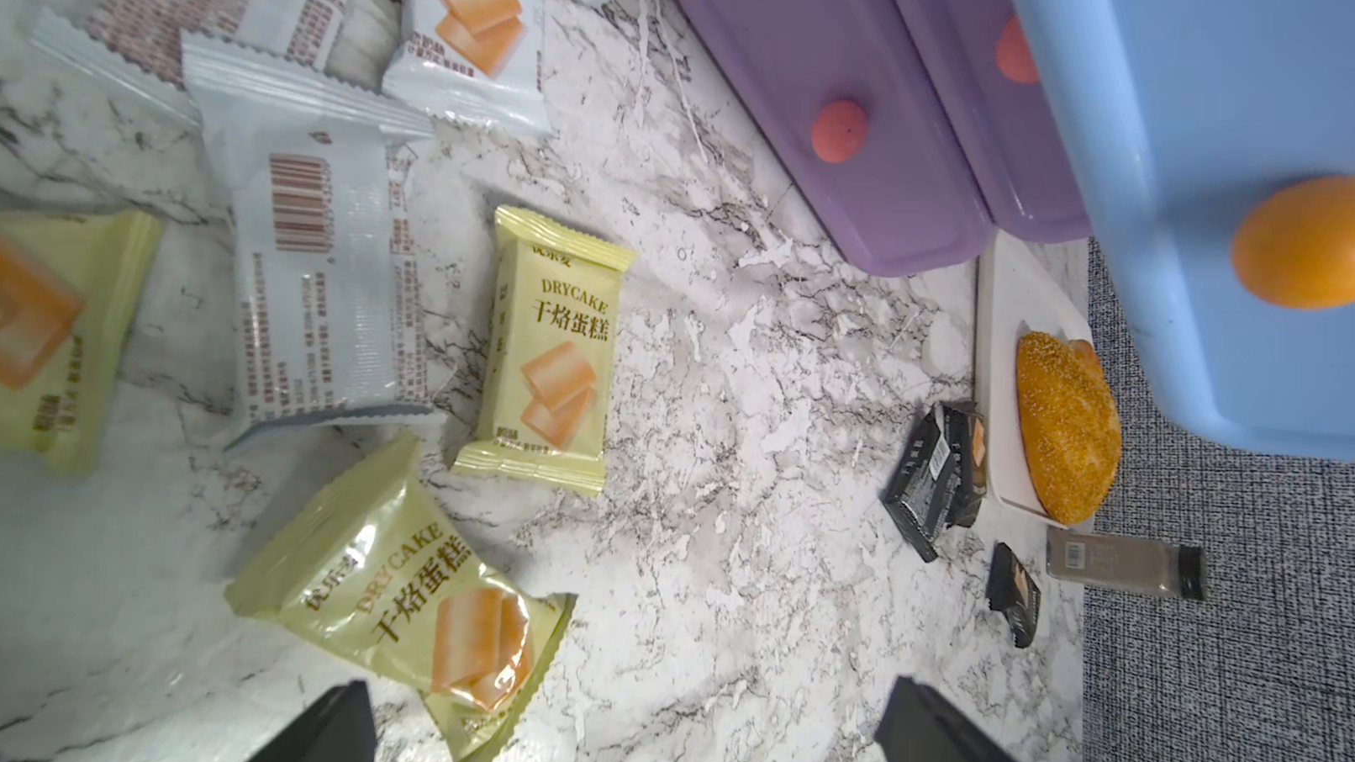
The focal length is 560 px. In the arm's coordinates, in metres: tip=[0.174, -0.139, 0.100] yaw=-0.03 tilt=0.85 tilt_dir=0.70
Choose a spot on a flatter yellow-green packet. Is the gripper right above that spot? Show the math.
Flatter yellow-green packet: at (370, 577)
Where the gripper would land: (452, 612)
Gap right in the picture ≈ -0.018 m
Gap up in the picture ≈ 0.010 m
Picture right, in the arm's axes = (cos(yaw), sin(yaw)) = (cos(-0.03), sin(-0.03)) = (1.000, -0.030)
Picture up, in the arm's axes = (-sin(yaw), cos(yaw)) = (0.030, 1.000)
Move = gap right × picture right + gap up × picture up = -0.018 × (1.000, -0.030) + 0.010 × (0.030, 1.000) = (-0.018, 0.011) m
Target = tip + move = (0.174, -0.139) + (-0.018, 0.011) = (0.156, -0.128) m
Distance to move = √((-0.018)² + 0.011²) = 0.021 m
Lined up (within 0.02 m)? 0.021 ≥ 0.02, so no
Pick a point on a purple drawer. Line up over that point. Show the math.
Purple drawer: at (790, 6)
Where the gripper would land: (452, 612)
Gap right in the picture ≈ 0.130 m
Gap up in the picture ≈ 0.202 m
Picture right, in the arm's axes = (cos(yaw), sin(yaw)) = (cos(-0.03), sin(-0.03)) = (1.000, -0.030)
Picture up, in the arm's axes = (-sin(yaw), cos(yaw)) = (0.030, 1.000)
Move = gap right × picture right + gap up × picture up = 0.130 × (1.000, -0.030) + 0.202 × (0.030, 1.000) = (0.136, 0.198) m
Target = tip + move = (0.174, -0.139) + (0.136, 0.198) = (0.310, 0.059) m
Distance to move = √(0.136² + 0.198²) = 0.240 m
Already lined up (within 0.02 m)? 0.240 ≥ 0.02, so no
